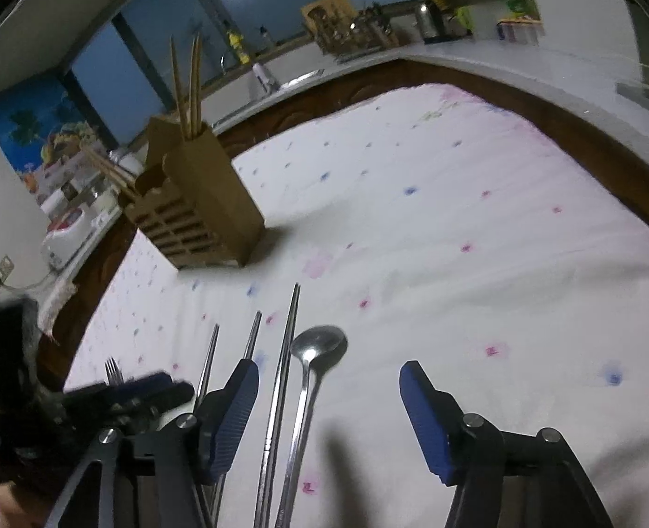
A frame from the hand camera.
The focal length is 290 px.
the spot at pixel 423,436 camera depth: 81 millimeters
spatial distance the spot at pixel 544,333 to the spot at pixel 201,396: 237 millimeters
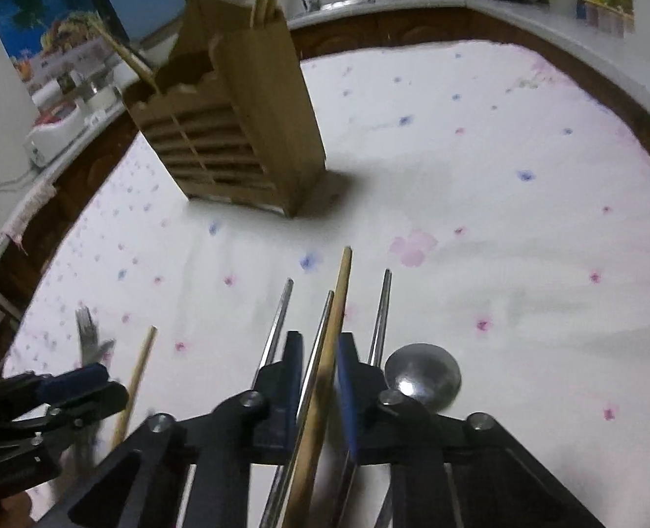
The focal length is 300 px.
the spot at pixel 330,49 camera depth: 982 millimeters
spatial distance the spot at pixel 464,476 to the spot at pixel 115,324: 258 millimeters
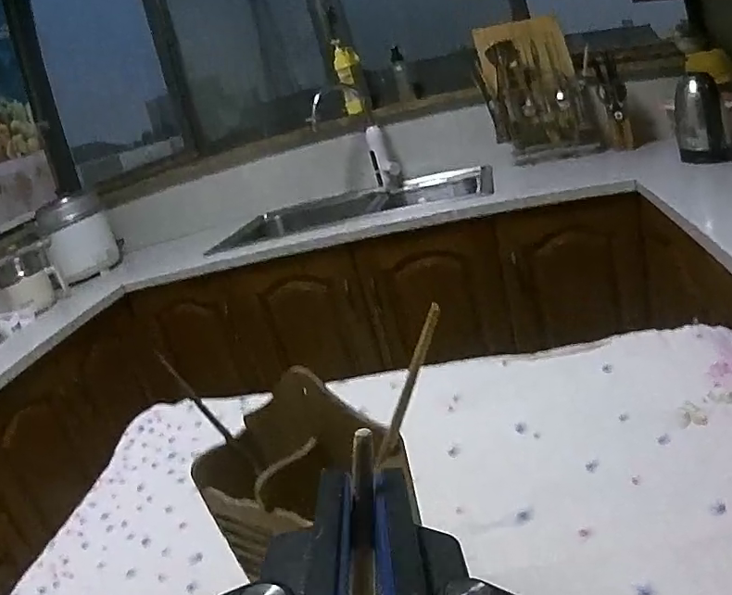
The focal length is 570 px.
the spot at pixel 489,343 camera depth: 1455 millimeters
spatial distance the spot at pixel 216,313 to the spot at pixel 6,509: 783 millimeters
